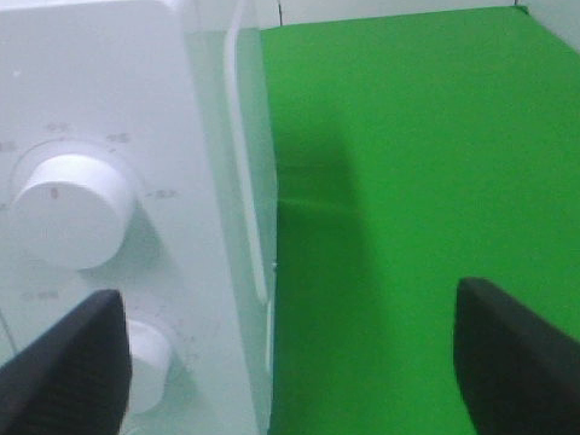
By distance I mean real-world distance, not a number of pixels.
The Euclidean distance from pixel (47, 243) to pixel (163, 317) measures 5.7 centimetres.
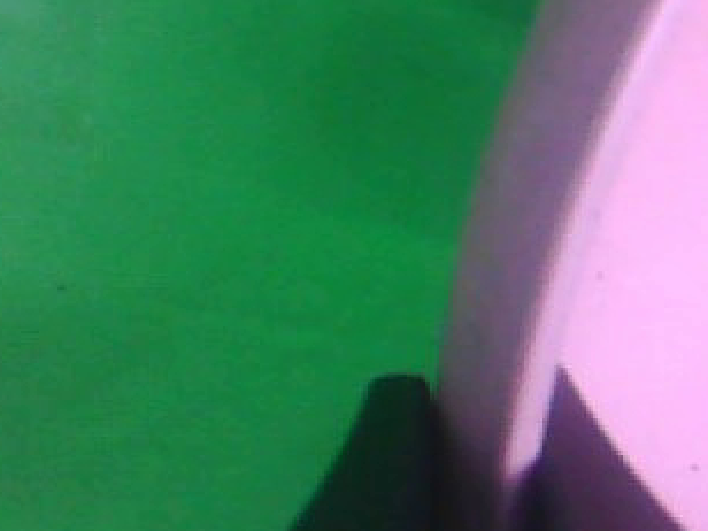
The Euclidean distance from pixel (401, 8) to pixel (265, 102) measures 3.7 centimetres.
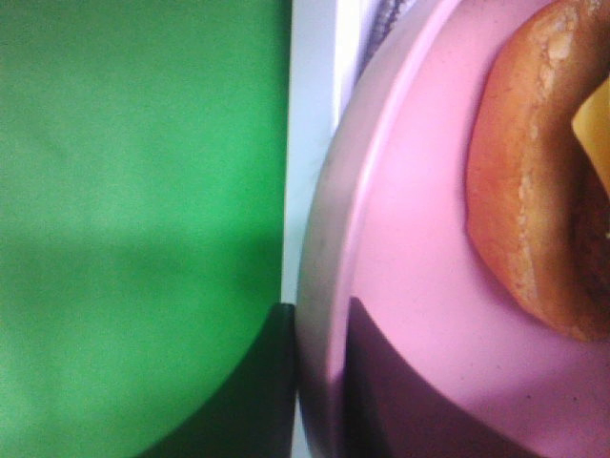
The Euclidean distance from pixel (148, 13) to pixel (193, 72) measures 2.0 centimetres.
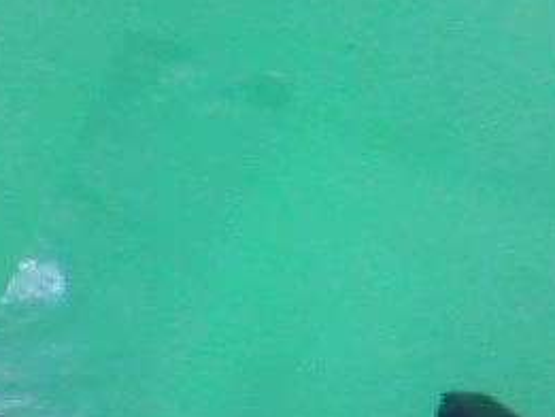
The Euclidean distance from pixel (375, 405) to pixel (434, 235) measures 5.4 centimetres.
